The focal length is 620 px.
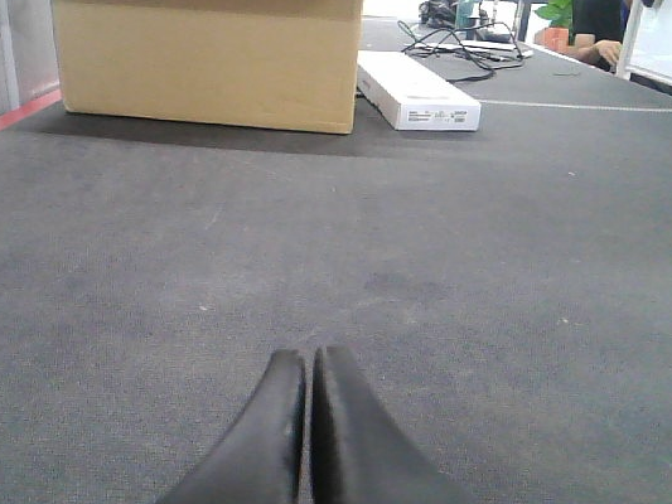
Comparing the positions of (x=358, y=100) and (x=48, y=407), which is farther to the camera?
(x=358, y=100)

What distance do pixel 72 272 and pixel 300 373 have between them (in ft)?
1.501

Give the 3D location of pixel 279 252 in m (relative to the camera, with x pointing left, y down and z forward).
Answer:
(0.053, 0.000, 0.574)

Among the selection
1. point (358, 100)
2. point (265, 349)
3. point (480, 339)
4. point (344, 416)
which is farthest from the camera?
point (358, 100)

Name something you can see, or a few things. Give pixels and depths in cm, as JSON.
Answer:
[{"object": "belt", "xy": [303, 250], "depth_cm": 58.1}]

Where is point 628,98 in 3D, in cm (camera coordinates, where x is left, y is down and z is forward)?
(-64.3, -33.9, 140.1)

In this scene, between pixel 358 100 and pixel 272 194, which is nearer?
pixel 272 194

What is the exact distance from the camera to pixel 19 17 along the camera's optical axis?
0.979 m

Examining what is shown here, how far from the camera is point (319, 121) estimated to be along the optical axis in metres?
0.965

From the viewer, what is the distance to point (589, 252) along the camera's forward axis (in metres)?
0.622

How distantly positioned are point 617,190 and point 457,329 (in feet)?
1.465

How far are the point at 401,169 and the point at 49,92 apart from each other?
2.141ft

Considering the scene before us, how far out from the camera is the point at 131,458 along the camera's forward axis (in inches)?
13.08

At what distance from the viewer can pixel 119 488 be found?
31.3 centimetres

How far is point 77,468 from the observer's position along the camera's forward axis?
0.323 m

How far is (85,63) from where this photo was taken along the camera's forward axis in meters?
0.933

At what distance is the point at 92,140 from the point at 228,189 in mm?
270

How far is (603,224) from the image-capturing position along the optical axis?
69.2 centimetres
